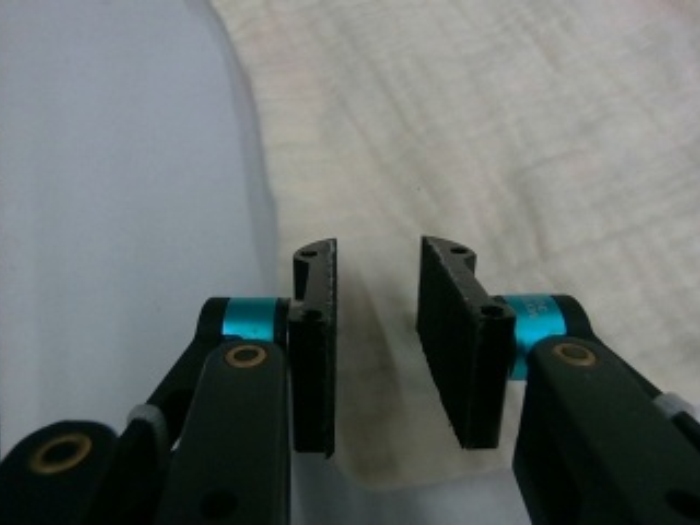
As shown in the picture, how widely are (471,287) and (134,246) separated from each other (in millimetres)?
87

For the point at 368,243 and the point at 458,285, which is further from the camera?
the point at 368,243

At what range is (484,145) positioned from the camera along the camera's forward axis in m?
0.128

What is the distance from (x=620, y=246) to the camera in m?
0.116

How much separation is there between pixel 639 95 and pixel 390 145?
7.1 centimetres

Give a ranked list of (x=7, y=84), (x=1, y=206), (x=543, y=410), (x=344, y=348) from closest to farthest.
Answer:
(x=543, y=410) < (x=344, y=348) < (x=1, y=206) < (x=7, y=84)

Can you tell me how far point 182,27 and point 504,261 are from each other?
0.128 metres

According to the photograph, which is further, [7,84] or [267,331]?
[7,84]

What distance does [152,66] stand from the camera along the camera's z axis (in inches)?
5.82

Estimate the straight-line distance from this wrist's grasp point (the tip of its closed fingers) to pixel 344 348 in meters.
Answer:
0.013

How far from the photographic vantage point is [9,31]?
0.160 metres

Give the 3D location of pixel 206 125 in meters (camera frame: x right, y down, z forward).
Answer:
(-0.042, -0.040, 0.136)

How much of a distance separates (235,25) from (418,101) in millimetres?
68

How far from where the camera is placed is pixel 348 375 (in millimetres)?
106

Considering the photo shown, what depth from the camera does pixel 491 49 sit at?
0.143m

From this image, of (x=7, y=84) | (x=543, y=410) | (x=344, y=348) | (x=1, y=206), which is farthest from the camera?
(x=7, y=84)

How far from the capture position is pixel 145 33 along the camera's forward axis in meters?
0.155

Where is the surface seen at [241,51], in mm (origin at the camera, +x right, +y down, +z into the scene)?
(-34, -67, 148)

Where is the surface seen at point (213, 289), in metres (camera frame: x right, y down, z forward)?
(-0.033, 0.007, 0.115)

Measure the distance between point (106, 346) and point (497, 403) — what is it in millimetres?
89

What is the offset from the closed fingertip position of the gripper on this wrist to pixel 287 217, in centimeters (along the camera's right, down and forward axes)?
(-2.0, -2.0, 0.9)

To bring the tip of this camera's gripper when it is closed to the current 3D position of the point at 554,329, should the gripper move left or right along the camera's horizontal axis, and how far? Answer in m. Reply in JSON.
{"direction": "right", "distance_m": 0.029}

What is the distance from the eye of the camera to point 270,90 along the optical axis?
0.140 metres

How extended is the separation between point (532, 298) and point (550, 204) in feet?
0.154

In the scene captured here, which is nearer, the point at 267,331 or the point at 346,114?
the point at 267,331

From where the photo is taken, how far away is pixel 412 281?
0.113 meters

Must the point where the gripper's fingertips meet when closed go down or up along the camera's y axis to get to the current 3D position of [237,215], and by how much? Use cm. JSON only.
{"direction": "up", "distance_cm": 2.1}
